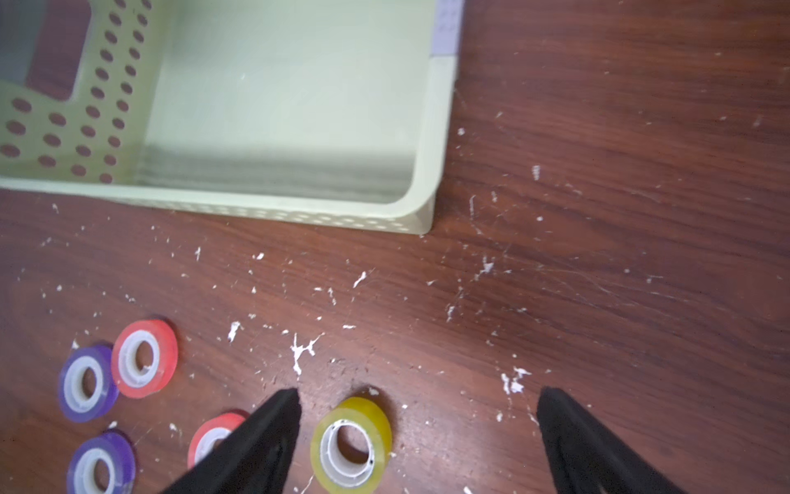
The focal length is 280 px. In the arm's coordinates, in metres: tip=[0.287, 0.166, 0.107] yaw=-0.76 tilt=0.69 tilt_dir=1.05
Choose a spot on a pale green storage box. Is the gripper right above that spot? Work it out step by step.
Pale green storage box: at (256, 108)
Going straight down, the gripper lands at: (443, 362)
Gap right in the picture ≈ -0.156 m
Gap up in the picture ≈ 0.189 m
Picture right, in the arm's axes = (cos(yaw), sin(yaw)) = (cos(-0.76), sin(-0.76)) = (0.725, -0.689)
Picture up, in the arm's axes = (-sin(yaw), cos(yaw)) = (0.689, 0.725)
Move = gap right × picture right + gap up × picture up = -0.156 × (0.725, -0.689) + 0.189 × (0.689, 0.725) = (0.017, 0.245) m
New position = tip + move = (0.287, 0.166) + (0.017, 0.245) = (0.304, 0.411) m
Distance to move = √(0.017² + 0.245²) = 0.246 m
Lined up (within 0.02 m)? 0.246 ≥ 0.02, so no
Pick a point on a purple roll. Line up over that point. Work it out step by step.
Purple roll: at (80, 407)
Going straight down, the gripper lands at: (443, 362)
Gap right in the picture ≈ -0.289 m
Gap up in the picture ≈ -0.041 m
Picture right, in the arm's axes = (cos(yaw), sin(yaw)) = (cos(-0.76), sin(-0.76)) = (0.725, -0.689)
Picture up, in the arm's axes = (-sin(yaw), cos(yaw)) = (0.689, 0.725)
Move = gap right × picture right + gap up × picture up = -0.289 × (0.725, -0.689) + (-0.041) × (0.689, 0.725) = (-0.238, 0.169) m
New position = tip + move = (0.287, 0.166) + (-0.238, 0.169) = (0.049, 0.335) m
Distance to move = √((-0.238)² + 0.169²) = 0.292 m
Lined up before moving (within 0.02 m)? 0.292 ≥ 0.02, so no
